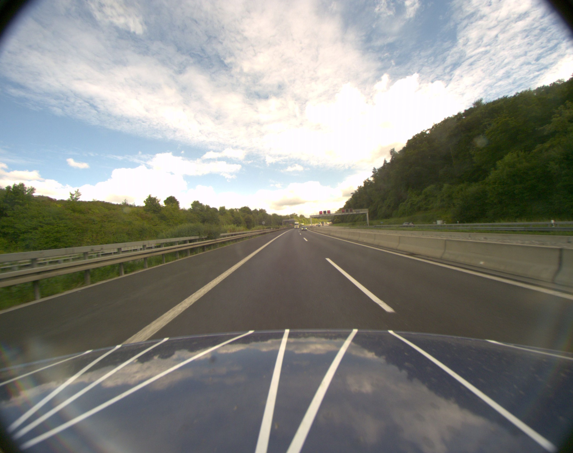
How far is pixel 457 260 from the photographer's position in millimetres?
7590

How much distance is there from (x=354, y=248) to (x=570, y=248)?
29.5 feet

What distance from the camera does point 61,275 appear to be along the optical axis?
5.62 metres

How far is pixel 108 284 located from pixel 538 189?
50.7 meters

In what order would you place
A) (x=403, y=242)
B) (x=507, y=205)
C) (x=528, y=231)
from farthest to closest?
(x=507, y=205), (x=528, y=231), (x=403, y=242)

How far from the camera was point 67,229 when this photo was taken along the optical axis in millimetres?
31750

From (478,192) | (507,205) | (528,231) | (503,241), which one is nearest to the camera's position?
(503,241)

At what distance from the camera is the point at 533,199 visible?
107ft

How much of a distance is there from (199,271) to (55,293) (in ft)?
12.7

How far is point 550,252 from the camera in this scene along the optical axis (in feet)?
19.7

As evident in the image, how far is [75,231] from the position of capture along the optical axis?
34057 mm

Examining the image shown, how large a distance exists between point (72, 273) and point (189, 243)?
840 cm

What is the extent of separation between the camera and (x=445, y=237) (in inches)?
456

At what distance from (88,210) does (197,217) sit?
86.7 feet

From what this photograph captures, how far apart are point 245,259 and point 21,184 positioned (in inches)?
1671

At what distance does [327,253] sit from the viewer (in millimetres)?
12064

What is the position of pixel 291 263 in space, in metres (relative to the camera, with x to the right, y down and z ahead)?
(0.16, 1.56, 9.06)

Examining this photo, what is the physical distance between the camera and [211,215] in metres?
74.4

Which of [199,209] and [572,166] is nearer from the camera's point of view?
[572,166]

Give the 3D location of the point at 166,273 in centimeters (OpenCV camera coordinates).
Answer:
(-481, 175, 796)

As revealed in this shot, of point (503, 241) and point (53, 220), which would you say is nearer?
point (503, 241)

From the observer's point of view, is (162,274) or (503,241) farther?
(503,241)

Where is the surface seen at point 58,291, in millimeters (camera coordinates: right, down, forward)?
(-6660, 1815, 5834)
